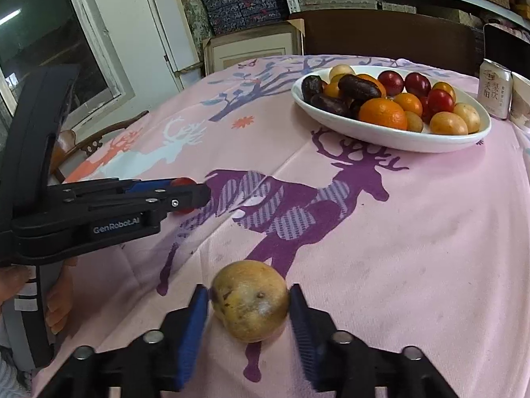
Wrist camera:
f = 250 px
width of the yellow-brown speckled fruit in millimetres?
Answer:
37
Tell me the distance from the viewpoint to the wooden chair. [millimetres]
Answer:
920
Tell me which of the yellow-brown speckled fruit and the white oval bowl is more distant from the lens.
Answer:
white oval bowl
